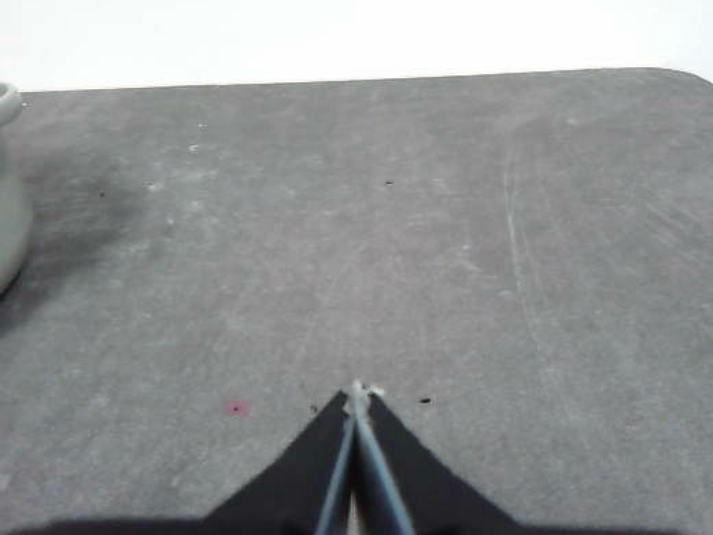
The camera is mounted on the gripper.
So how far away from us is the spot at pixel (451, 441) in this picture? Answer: 27.1 centimetres
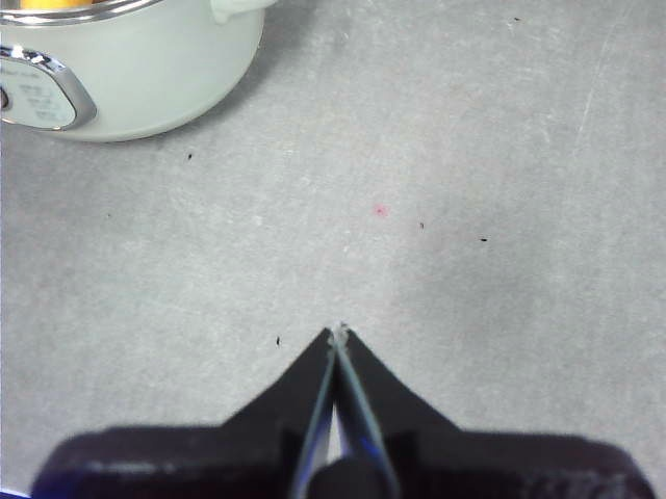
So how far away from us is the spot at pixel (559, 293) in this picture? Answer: 38.3 centimetres
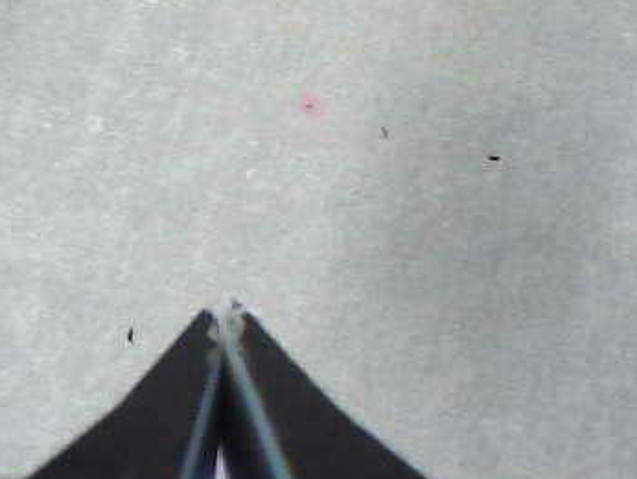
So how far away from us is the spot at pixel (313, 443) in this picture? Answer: 9.0 centimetres
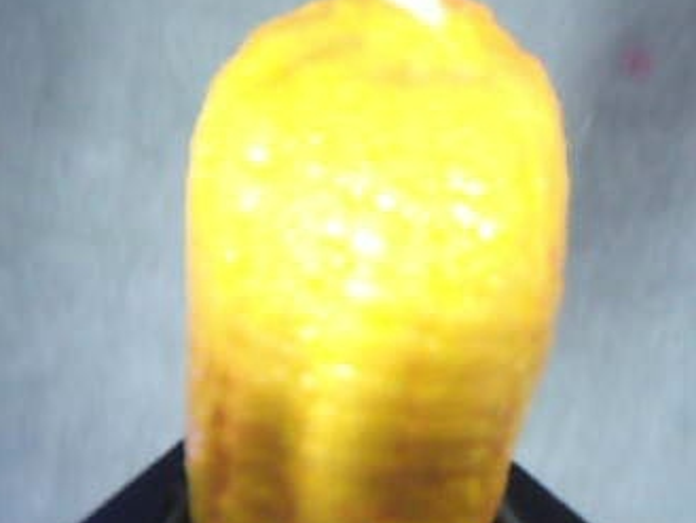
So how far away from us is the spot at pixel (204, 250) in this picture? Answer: 9.6 centimetres
